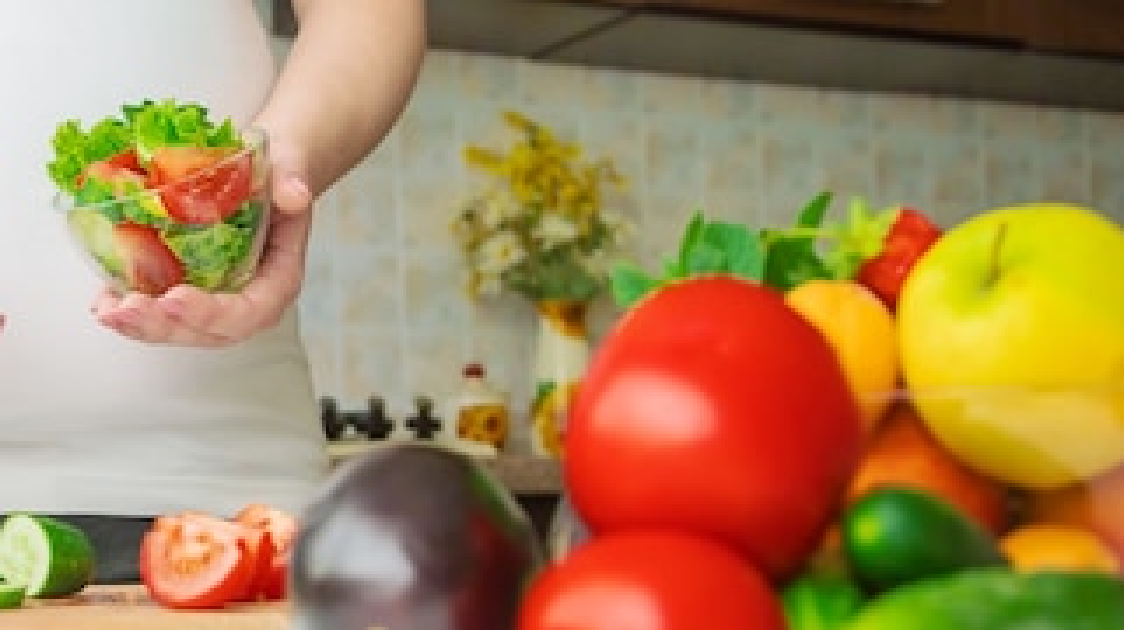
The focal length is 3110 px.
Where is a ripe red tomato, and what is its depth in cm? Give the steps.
Pixel: (716, 425)
Edges: (583, 383), (852, 467)
Span in pixels = sqrt((852 - 583)**2 + (467 - 383)**2) = 282 px
Physical span ~ 8.2 cm
Depth = focal length * physical span / span in pixels = 3110 * 8.2 / 282 = 90.4 cm
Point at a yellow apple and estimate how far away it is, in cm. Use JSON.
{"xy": [1041, 344], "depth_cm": 90.7}
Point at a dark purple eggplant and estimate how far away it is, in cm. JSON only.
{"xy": [414, 579], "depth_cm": 92.3}
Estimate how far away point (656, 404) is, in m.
0.903
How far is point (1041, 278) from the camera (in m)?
0.918
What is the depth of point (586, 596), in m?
0.887
